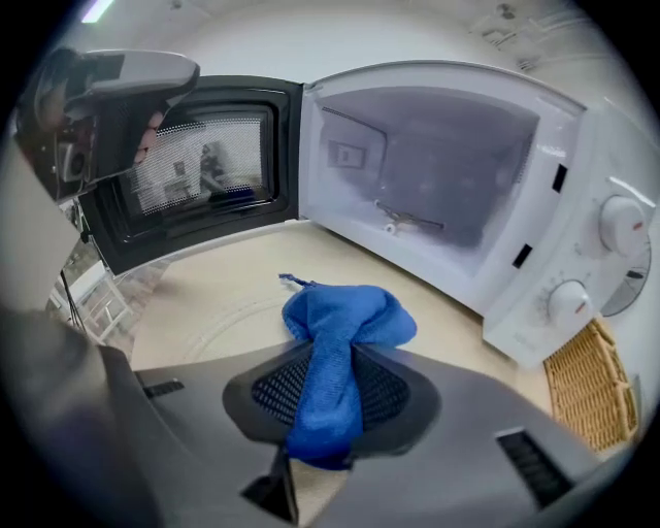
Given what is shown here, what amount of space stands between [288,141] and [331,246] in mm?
184

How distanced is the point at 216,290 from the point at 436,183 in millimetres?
447

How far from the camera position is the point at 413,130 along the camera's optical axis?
28.1 cm

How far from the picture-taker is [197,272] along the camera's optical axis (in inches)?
6.86

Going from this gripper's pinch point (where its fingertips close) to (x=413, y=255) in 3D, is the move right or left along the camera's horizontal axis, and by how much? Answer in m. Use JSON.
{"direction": "right", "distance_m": 0.107}

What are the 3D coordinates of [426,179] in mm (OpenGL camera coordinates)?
(218, 196, -306)

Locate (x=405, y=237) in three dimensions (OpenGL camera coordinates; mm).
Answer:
(114, 41, -229)

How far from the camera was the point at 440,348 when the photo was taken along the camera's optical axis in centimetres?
12.5

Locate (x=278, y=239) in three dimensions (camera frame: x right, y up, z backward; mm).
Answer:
(-92, 41, -256)

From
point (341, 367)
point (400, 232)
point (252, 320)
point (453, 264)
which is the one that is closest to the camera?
point (341, 367)

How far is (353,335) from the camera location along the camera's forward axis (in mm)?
99

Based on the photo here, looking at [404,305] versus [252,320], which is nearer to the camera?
[252,320]

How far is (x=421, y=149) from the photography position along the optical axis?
291 mm

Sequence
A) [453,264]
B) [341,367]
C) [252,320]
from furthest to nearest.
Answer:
1. [453,264]
2. [252,320]
3. [341,367]

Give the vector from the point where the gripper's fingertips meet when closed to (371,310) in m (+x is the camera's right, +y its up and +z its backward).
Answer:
(0.035, 0.019, -0.001)

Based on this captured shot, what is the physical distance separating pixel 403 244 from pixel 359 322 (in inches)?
5.15

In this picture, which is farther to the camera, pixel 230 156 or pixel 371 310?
pixel 230 156

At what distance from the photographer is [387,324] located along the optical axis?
0.11 m

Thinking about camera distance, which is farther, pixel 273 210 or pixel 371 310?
pixel 273 210

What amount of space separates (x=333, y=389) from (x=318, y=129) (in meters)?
0.33

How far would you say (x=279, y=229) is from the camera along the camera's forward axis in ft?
0.92

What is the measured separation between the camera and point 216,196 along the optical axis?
193 millimetres

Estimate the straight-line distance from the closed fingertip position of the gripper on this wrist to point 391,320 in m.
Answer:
0.05

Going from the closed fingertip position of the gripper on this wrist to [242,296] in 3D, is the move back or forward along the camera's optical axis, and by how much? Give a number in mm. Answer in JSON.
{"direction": "forward", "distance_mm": 48}

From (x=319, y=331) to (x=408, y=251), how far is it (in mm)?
149

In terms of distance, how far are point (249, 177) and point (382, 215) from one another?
25.6 centimetres

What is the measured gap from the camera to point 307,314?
0.11 metres
